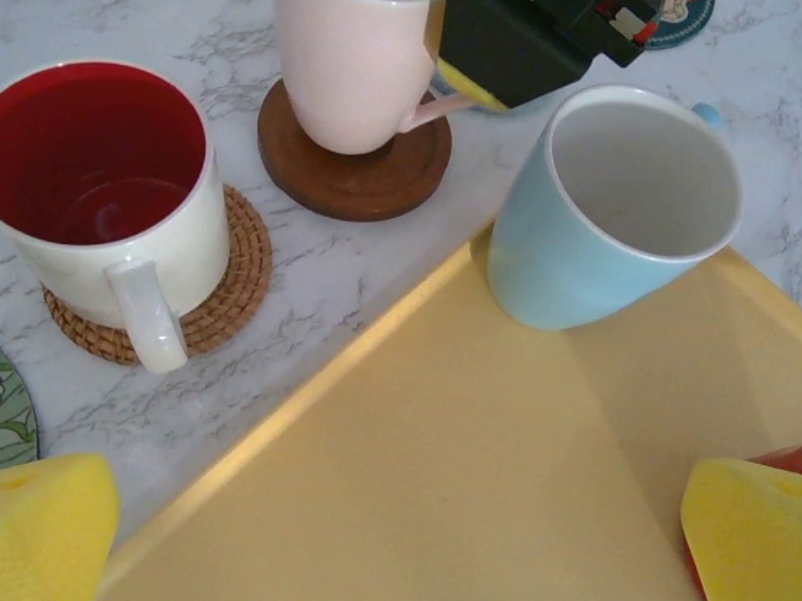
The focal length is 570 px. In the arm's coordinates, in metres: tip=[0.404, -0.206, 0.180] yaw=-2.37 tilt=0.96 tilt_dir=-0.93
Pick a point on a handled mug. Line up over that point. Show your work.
Handled mug: at (94, 184)
Where the gripper would land: (332, 535)
Offset right in the image: about -0.122 m
Offset up in the image: about 0.150 m
Image right, in the arm's axes = (cos(yaw), sin(yaw)) = (cos(-2.37), sin(-2.37)) = (-0.717, -0.697)
Image up, in the arm's axes = (-sin(yaw), cos(yaw)) = (0.697, -0.717)
Move = offset right * image right + offset up * image up = -0.122 * (-0.717, -0.697) + 0.150 * (0.697, -0.717) = (0.192, -0.023) m
Target = tip + move = (0.404, -0.206) + (0.192, -0.023) = (0.596, -0.229) m
Length of the move = sqrt(0.192^2 + (-0.023)^2) = 0.193 m
Lined up before the move (within 0.02 m)? 0.193 >= 0.02, so no
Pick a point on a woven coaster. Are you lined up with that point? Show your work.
Woven coaster: at (230, 276)
Where the gripper would land: (332, 535)
Offset right in the image: about -0.057 m
Offset up in the image: about 0.117 m
Image right, in the arm's axes = (cos(yaw), sin(yaw)) = (cos(-2.37), sin(-2.37)) = (-0.717, -0.697)
Image up, in the arm's axes = (-sin(yaw), cos(yaw)) = (0.697, -0.717)
Move = offset right * image right + offset up * image up = -0.057 * (-0.717, -0.697) + 0.117 * (0.697, -0.717) = (0.122, -0.044) m
Target = tip + move = (0.404, -0.206) + (0.122, -0.044) = (0.526, -0.250) m
Length of the move = sqrt(0.122^2 + (-0.044)^2) = 0.130 m
Lined up (within 0.02 m)? 0.130 >= 0.02, so no
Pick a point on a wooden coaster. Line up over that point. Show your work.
Wooden coaster: at (354, 182)
Where the gripper would land: (332, 535)
Offset right in the image: about 0.001 m
Offset up in the image: about 0.178 m
Image right, in the arm's axes = (cos(yaw), sin(yaw)) = (cos(-2.37), sin(-2.37)) = (-0.717, -0.697)
Image up, in the arm's axes = (-sin(yaw), cos(yaw)) = (0.697, -0.717)
Move = offset right * image right + offset up * image up = 0.001 * (-0.717, -0.697) + 0.178 * (0.697, -0.717) = (0.123, -0.128) m
Target = tip + move = (0.404, -0.206) + (0.123, -0.128) = (0.527, -0.334) m
Length of the move = sqrt(0.123^2 + (-0.128)^2) = 0.178 m
Lined up before the move (within 0.02 m)? 0.178 >= 0.02, so no
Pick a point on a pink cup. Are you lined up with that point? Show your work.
Pink cup: at (350, 54)
Where the gripper would land: (332, 535)
Offset right in the image: about -0.009 m (measured in the arm's xy plane; from this camera angle, the point appears right of the landing spot)
Offset up in the image: about 0.175 m
Image right, in the arm's axes = (cos(yaw), sin(yaw)) = (cos(-2.37), sin(-2.37)) = (-0.717, -0.697)
Image up, in the arm's axes = (-sin(yaw), cos(yaw)) = (0.697, -0.717)
Move = offset right * image right + offset up * image up = -0.009 * (-0.717, -0.697) + 0.175 * (0.697, -0.717) = (0.128, -0.119) m
Target = tip + move = (0.404, -0.206) + (0.128, -0.119) = (0.532, -0.325) m
Length of the move = sqrt(0.128^2 + (-0.119)^2) = 0.175 m
Lined up (within 0.02 m)? 0.175 >= 0.02, so no
